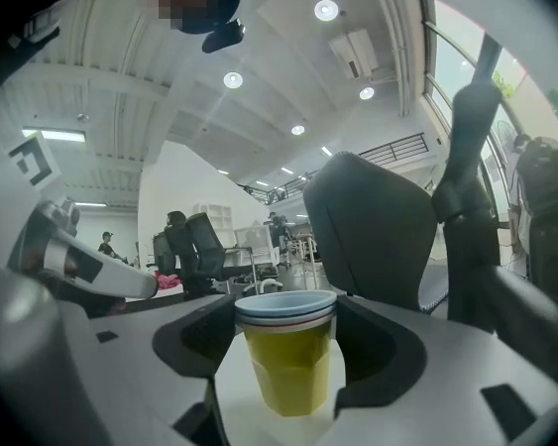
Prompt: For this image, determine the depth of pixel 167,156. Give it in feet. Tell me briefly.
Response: Close to 10.1 ft.

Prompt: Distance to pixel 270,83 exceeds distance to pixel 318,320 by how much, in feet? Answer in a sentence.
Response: Pixel 270,83 is farther by 12.7 ft.

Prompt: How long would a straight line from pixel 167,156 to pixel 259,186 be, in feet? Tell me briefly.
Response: About 17.3 ft apart.

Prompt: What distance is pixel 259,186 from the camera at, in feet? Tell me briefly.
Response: 26.5 ft, roughly.

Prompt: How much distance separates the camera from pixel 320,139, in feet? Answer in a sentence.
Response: I'd say 19.0 ft.

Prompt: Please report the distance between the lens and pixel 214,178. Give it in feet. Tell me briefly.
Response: Depth: 14.0 ft.

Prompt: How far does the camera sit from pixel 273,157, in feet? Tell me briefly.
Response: Around 23.7 ft.

